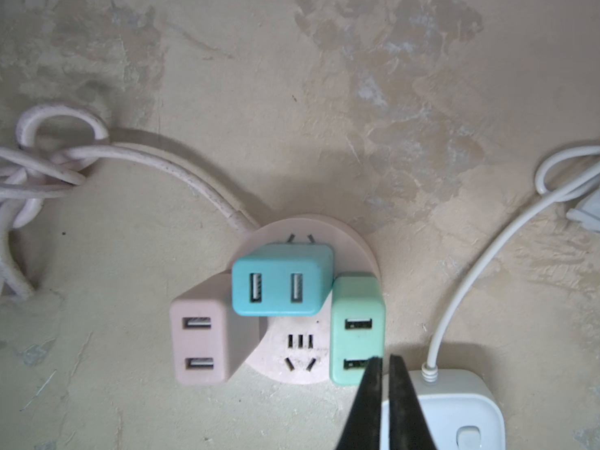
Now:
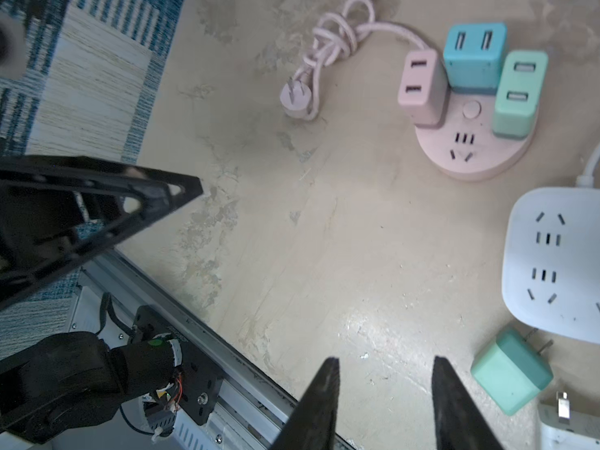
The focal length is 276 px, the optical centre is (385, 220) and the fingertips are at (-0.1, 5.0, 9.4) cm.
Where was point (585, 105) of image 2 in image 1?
[422, 270]
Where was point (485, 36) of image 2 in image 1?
[293, 281]
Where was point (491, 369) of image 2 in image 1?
out of view
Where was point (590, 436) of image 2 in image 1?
out of view
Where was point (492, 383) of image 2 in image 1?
out of view
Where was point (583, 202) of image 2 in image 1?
[432, 410]
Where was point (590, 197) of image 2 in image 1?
[437, 403]
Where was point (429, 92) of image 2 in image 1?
[228, 361]
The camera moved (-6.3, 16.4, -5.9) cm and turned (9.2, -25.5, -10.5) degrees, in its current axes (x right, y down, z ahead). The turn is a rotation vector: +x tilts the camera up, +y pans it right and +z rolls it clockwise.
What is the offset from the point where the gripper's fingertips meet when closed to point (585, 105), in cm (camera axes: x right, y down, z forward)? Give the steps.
Same point in image 1: (422, 270)
Lens distortion: small
Without the rotation = (422, 270) rotated by (-9.2, 25.5, 10.5) degrees = (553, 352)
Parallax in y = 352 − 105 = 247 px
Pixels from centre = 352 − 220 = 132 px
Depth = (focal length × move down − pixels from centre × move ahead) ÷ parallax = (276 × 16.4 − 132 × (-5.9)) ÷ 247 = (4526.4 − (-778.8)) ÷ 247 = 5305.2 ÷ 247 = 21.5 cm
Right of the camera ≈ 15.6 cm
Down from the camera ≈ -8.4 cm
From the fingertips = (right, down, depth) − fingertips = (15.6, -8.4, 21.5) − (-0.1, 5.0, 9.4) = (15.7, -13.4, 12.1) cm
Between the fingers? no
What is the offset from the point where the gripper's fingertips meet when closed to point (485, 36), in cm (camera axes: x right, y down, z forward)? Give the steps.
Same point in image 1: (293, 281)
Lens distortion: small
Without the rotation = (293, 281) rotated by (-9.2, 25.5, 10.5) degrees = (404, 319)
Parallax in y = 319 − 36 = 283 px
Pixels from centre = 319 − 220 = 99 px
Depth = (focal length × move down − pixels from centre × move ahead) ÷ parallax = (276 × 16.4 − 99 × (-5.9)) ÷ 283 = (4526.4 − (-584.1)) ÷ 283 = 5110.5 ÷ 283 = 18.1 cm
Right of the camera ≈ 6.5 cm
Down from the camera ≈ -11.3 cm
From the fingertips = (right, down, depth) − fingertips = (6.5, -11.3, 18.1) − (-0.1, 5.0, 9.4) = (6.6, -16.3, 8.7) cm
Between the fingers? no
